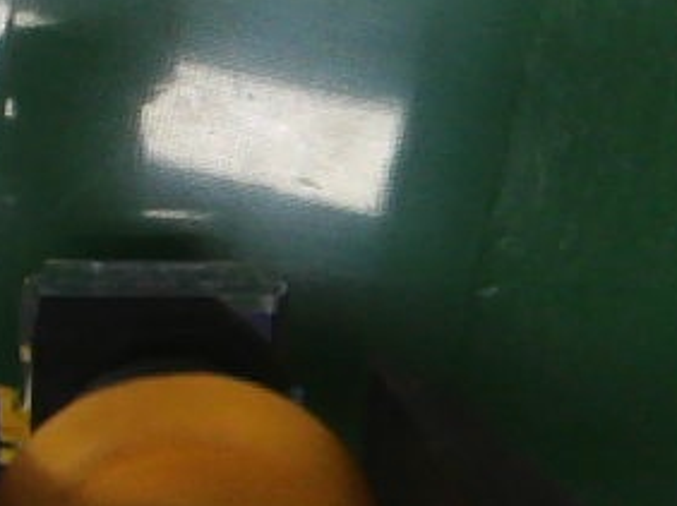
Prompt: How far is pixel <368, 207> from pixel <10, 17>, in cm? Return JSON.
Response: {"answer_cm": 7.0}

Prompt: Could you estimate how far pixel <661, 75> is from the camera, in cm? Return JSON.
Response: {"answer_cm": 21.6}

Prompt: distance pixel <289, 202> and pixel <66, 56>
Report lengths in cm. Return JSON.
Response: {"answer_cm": 4.6}

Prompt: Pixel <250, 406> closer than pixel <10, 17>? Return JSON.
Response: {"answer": true}

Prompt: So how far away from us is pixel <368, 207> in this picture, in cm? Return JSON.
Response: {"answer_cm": 20.9}

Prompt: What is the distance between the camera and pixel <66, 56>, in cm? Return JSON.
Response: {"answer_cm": 19.4}

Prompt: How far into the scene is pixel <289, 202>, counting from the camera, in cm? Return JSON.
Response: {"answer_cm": 20.6}

